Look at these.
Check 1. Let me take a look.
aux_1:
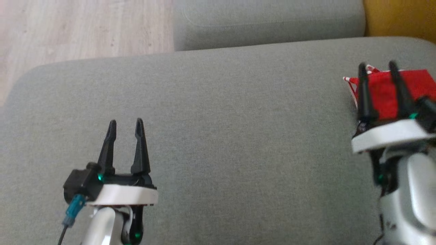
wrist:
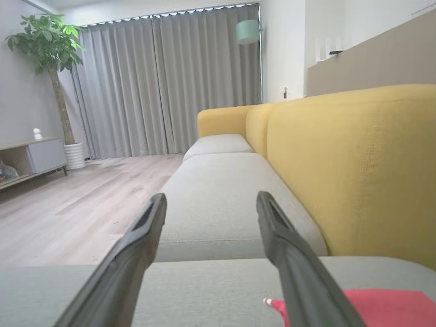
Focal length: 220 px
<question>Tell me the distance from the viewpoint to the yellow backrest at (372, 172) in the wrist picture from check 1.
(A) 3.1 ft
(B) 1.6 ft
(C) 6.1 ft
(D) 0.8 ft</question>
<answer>(B) 1.6 ft</answer>
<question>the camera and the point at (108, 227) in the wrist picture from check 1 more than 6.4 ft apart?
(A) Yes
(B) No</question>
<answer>(B) No</answer>
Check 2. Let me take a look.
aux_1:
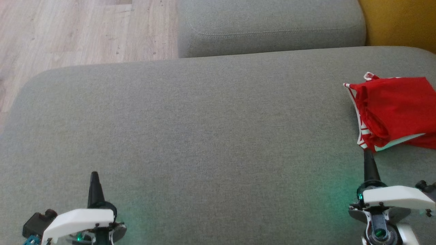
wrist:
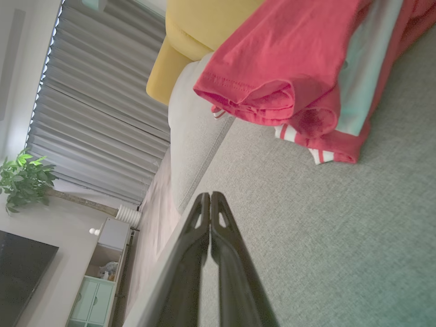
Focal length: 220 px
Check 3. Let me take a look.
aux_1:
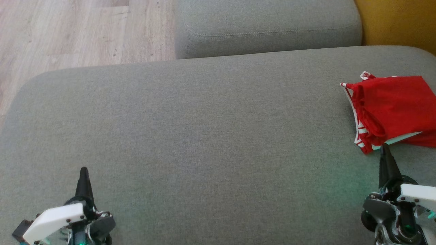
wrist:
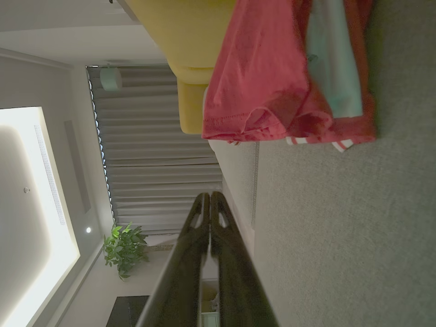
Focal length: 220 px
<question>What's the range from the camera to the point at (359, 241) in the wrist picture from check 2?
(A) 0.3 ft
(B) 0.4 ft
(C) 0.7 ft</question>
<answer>(B) 0.4 ft</answer>
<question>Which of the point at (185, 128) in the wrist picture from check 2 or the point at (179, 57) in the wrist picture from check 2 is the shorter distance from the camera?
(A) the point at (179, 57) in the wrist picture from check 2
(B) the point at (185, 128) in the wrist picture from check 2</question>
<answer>(B) the point at (185, 128) in the wrist picture from check 2</answer>
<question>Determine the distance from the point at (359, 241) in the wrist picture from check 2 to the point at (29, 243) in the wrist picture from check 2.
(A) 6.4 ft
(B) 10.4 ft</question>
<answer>(B) 10.4 ft</answer>
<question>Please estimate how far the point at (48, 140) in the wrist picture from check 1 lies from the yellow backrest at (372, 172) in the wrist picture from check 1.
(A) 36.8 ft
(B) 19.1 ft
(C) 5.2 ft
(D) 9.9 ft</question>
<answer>(D) 9.9 ft</answer>
